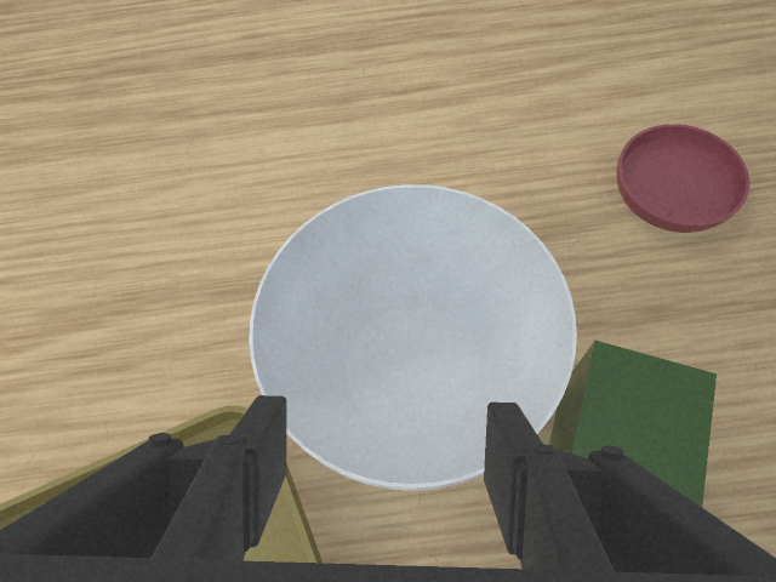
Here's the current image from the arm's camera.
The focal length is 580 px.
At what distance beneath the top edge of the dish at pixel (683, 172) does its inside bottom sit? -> Approximately 1 cm.
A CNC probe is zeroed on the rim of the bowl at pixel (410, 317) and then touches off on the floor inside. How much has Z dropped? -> Approximately 7 cm.
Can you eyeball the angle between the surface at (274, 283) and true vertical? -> Approximately 4 deg.
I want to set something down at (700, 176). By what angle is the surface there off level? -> Approximately 0 deg.
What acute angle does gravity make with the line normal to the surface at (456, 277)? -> Approximately 50 deg.
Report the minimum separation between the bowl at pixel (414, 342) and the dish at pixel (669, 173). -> Approximately 11 cm.
